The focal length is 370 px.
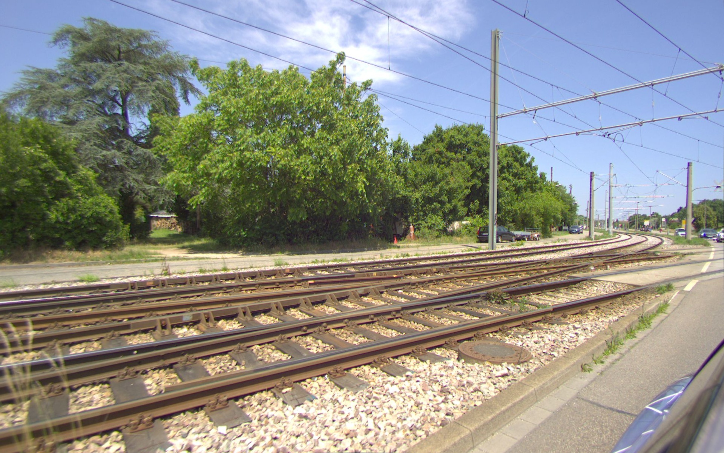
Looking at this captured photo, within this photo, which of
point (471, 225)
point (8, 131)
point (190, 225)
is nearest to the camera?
point (8, 131)

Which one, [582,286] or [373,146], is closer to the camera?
[582,286]

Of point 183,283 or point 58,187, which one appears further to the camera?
point 58,187

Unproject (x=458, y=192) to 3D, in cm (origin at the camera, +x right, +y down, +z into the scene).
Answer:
(885, -249, 3278)

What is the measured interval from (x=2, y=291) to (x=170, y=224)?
45594mm

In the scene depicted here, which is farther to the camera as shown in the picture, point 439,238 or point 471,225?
point 471,225

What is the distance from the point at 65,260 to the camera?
1331cm

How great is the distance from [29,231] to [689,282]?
2032 cm

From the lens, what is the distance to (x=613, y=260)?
50.8 feet

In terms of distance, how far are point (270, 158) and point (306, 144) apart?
2177 mm

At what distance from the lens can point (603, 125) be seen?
17369mm

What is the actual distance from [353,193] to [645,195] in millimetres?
55785

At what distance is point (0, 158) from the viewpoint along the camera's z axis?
11730mm

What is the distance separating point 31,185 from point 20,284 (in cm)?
640

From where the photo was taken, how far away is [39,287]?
806 cm

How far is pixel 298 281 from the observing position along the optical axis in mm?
9134

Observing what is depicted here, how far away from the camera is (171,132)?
21.0 m

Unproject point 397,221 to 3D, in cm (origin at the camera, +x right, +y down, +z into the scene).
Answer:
(349, -4, 3224)

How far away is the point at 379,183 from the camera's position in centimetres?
2415

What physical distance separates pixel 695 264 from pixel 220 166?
64.1ft

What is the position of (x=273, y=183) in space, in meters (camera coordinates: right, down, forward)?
(-4.17, -1.86, 18.55)

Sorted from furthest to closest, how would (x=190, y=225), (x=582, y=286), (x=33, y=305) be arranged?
(x=190, y=225) → (x=582, y=286) → (x=33, y=305)

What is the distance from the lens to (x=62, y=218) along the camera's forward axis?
13337 millimetres
